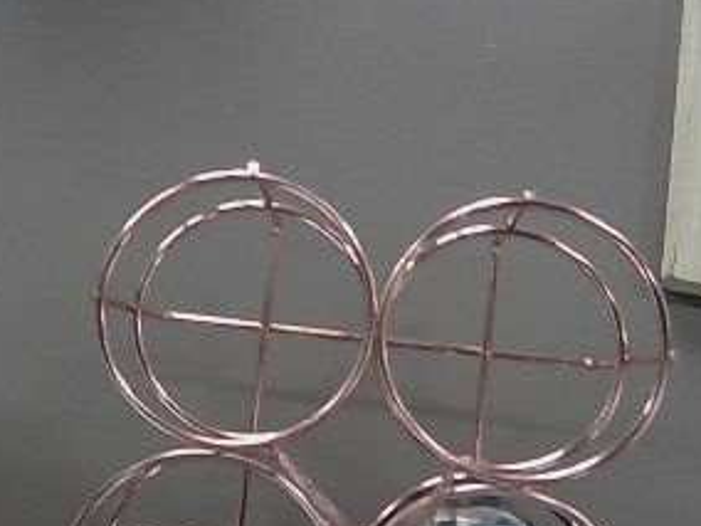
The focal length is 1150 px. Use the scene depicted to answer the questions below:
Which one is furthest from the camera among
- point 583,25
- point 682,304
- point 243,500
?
point 583,25

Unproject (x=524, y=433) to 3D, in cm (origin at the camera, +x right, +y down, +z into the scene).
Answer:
(7.4, 7.3, 50.1)

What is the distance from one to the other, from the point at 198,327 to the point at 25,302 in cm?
8.0

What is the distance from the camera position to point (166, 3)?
56.7 cm

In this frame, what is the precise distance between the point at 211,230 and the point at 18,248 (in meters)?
0.090

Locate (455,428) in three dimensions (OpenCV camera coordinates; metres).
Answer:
(0.045, 0.071, 0.501)

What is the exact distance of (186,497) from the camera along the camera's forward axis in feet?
1.604

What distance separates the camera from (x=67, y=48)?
1.829ft

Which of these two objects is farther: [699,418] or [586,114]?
[586,114]

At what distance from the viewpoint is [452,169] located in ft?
1.775

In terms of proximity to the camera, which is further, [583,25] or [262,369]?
[583,25]

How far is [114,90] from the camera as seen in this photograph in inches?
21.69

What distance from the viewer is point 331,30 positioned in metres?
0.563

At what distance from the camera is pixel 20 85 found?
0.550m

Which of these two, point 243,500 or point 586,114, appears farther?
point 586,114

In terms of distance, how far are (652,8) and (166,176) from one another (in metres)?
0.250

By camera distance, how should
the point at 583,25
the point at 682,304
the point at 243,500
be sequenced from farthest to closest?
the point at 583,25, the point at 682,304, the point at 243,500

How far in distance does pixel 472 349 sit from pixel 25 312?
0.660 feet

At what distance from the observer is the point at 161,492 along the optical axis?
489mm

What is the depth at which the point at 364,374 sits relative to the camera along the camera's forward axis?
507mm

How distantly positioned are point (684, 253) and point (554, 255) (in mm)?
55

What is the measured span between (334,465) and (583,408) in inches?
4.33

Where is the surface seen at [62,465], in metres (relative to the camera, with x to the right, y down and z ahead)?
(-0.124, 0.088, 0.491)
